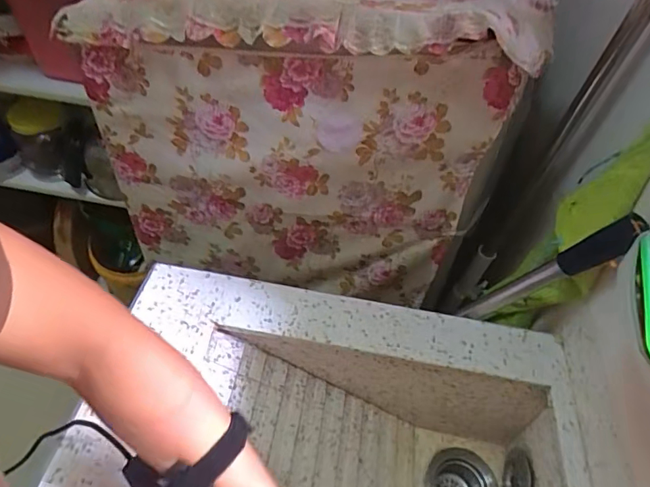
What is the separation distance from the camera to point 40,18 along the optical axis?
0.796 metres

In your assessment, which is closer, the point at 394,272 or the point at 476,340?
the point at 476,340

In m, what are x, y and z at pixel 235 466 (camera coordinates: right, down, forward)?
(-0.068, 0.171, 0.359)

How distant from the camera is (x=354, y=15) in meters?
0.500

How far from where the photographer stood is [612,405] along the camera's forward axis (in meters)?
0.493

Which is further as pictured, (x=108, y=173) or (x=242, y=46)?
(x=108, y=173)

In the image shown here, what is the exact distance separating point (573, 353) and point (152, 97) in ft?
2.074

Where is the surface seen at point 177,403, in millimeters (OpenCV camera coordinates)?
(-107, 117, 340)

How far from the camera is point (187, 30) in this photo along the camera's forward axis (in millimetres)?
507

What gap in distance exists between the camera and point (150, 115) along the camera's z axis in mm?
614

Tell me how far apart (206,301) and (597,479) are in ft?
1.628

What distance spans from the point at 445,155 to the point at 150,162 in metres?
0.422

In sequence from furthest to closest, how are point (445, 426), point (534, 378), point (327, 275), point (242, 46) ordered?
point (327, 275), point (445, 426), point (534, 378), point (242, 46)

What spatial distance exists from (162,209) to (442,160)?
45.4 cm

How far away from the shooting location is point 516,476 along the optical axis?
0.657 meters

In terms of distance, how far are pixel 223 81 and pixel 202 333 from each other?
1.046 ft

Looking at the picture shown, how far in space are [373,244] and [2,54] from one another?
810mm

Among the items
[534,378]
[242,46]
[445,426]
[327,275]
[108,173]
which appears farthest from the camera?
[108,173]

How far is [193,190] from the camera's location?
27.80 inches

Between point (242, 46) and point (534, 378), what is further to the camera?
point (534, 378)

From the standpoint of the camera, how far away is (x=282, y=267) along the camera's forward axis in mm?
805

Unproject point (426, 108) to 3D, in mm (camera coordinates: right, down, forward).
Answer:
(123, -163, 547)

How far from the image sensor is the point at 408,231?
70.6cm
